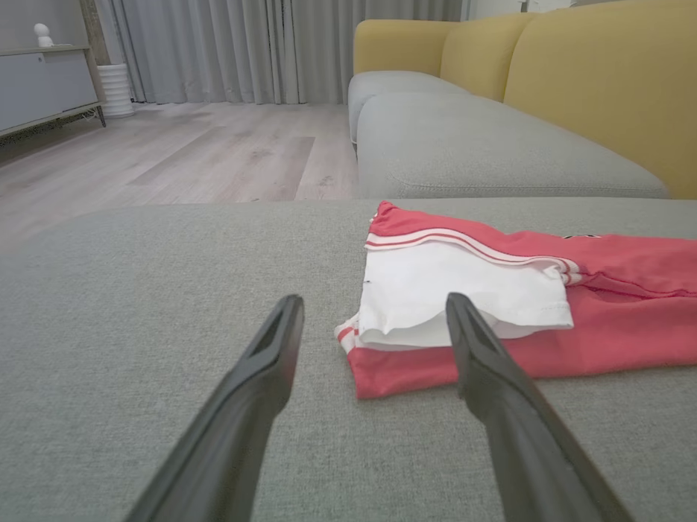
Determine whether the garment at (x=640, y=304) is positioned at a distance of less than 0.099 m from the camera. No.
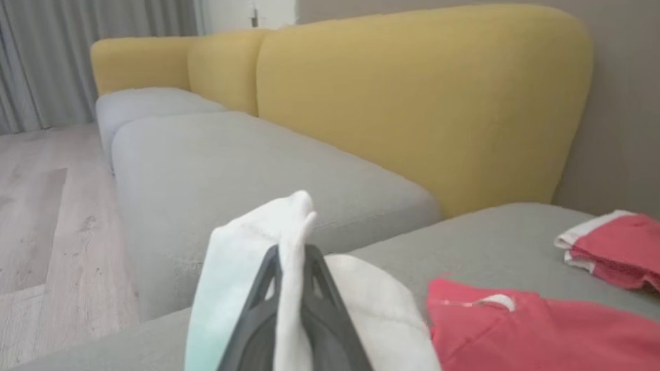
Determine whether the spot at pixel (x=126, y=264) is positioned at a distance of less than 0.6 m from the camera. No.
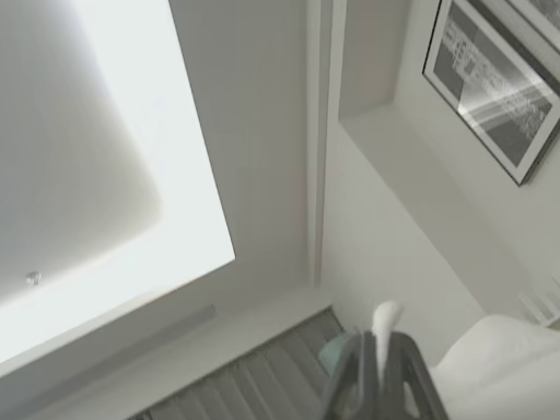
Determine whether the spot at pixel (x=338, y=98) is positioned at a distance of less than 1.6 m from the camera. No.
